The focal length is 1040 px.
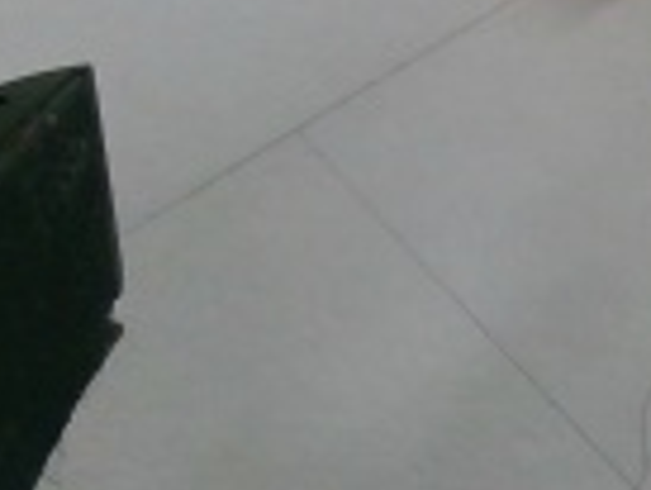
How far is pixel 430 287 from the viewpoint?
171 mm

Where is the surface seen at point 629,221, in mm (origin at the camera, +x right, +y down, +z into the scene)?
(54, -4, 177)

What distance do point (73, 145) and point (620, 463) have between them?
0.097 meters

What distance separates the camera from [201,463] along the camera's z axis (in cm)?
15.7

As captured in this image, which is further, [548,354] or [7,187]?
[548,354]

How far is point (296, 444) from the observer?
6.23 inches

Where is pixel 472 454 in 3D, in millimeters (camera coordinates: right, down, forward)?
(23, 32, 156)

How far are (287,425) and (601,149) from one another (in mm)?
76

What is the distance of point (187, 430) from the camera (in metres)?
0.160

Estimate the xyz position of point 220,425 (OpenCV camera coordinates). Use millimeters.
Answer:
(-15, 27, 160)

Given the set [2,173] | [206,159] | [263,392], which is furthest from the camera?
[206,159]

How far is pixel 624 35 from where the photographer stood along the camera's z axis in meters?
0.200

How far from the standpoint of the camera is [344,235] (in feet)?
0.584

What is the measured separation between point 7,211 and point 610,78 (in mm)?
138

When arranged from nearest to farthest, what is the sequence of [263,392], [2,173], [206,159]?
[2,173], [263,392], [206,159]

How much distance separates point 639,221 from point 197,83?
8.6 cm

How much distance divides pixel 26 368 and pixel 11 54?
0.129 metres

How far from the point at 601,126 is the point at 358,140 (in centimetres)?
4.5

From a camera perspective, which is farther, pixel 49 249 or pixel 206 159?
pixel 206 159

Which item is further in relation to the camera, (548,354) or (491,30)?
(491,30)

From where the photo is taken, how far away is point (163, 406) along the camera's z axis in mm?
163

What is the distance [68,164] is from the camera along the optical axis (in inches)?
3.80

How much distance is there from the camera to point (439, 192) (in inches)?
7.16
